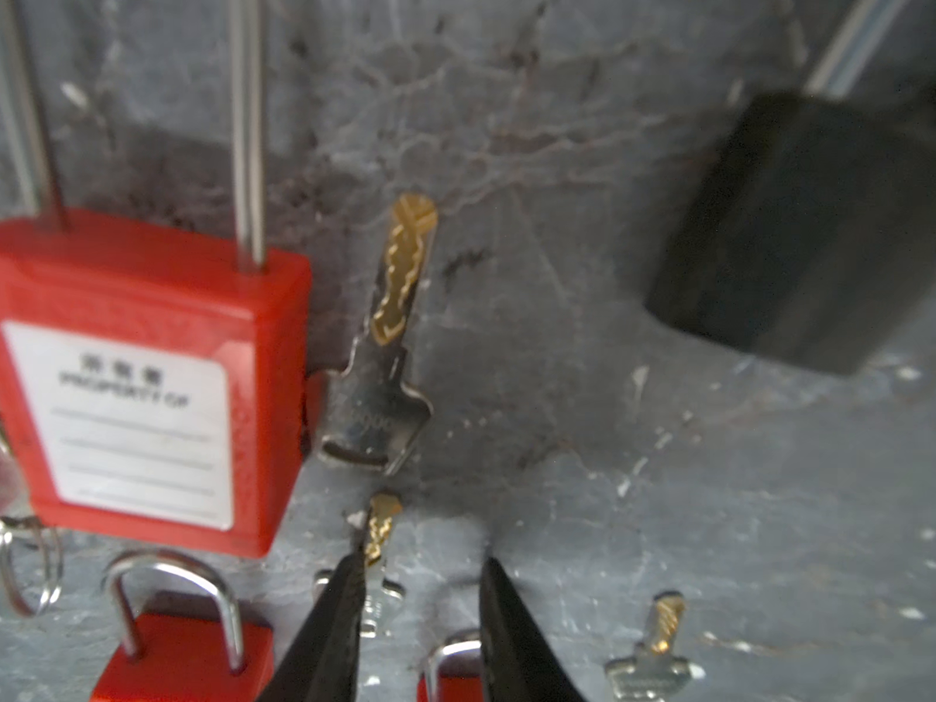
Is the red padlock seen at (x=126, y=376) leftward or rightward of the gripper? left
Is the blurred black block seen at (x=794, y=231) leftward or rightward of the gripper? right
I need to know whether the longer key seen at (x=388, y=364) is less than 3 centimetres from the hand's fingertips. no
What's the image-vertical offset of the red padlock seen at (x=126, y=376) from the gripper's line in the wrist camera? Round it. 6 centimetres up
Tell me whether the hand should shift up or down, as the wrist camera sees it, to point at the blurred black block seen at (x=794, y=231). up
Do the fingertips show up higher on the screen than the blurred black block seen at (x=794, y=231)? no
